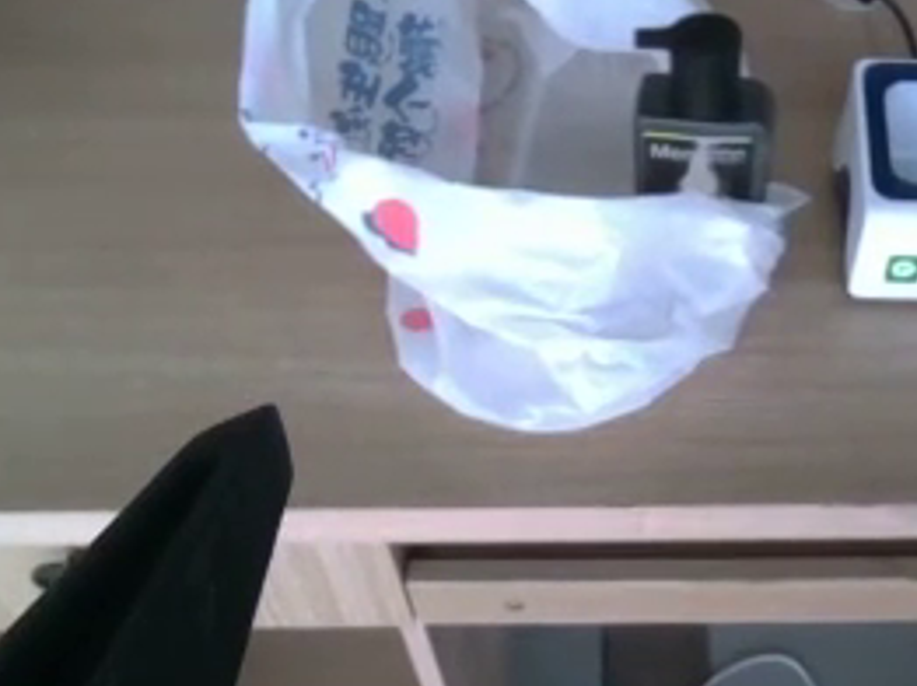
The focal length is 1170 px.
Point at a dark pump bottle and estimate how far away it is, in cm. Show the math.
Pixel: (705, 110)
Endpoints: (638, 106), (771, 106)
Size in the image = 771 - 638 = 133 px
Physical size ≈ 6.0 cm
Depth = focal length * physical size / size in the image = 1170 * 6.0 / 133 = 52.8 cm
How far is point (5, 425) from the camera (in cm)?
54.5
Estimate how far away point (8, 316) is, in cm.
58.1
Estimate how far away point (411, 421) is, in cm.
55.0
